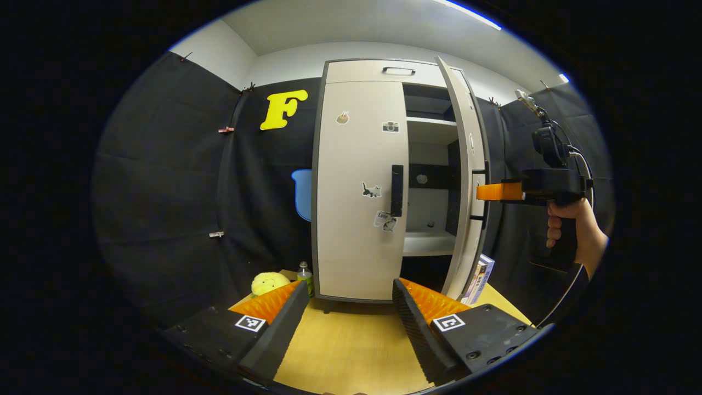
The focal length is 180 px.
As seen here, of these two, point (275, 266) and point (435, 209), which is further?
point (275, 266)

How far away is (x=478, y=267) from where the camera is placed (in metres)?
0.45

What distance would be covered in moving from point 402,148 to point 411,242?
369 millimetres

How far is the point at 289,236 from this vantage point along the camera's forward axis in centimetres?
94.3

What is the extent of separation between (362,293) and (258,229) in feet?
2.45

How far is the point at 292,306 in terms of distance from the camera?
0.10 metres

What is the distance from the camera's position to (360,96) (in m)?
0.46

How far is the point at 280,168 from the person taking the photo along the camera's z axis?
898mm

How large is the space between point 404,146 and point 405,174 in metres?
0.09

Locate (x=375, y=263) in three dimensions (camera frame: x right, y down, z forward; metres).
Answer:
(0.079, 0.218, 0.493)

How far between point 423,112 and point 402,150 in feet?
1.46

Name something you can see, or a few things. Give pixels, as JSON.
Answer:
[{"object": "desk", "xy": [351, 345]}]

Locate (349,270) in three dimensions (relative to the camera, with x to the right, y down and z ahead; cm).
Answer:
(-0.2, 24.9, 50.8)

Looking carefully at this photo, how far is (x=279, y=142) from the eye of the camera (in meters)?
0.88

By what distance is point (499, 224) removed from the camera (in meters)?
0.71

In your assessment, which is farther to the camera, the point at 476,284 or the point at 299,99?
the point at 299,99

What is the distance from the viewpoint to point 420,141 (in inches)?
27.48

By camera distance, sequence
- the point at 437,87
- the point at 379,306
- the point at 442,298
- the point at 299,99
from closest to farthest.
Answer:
the point at 442,298, the point at 437,87, the point at 379,306, the point at 299,99
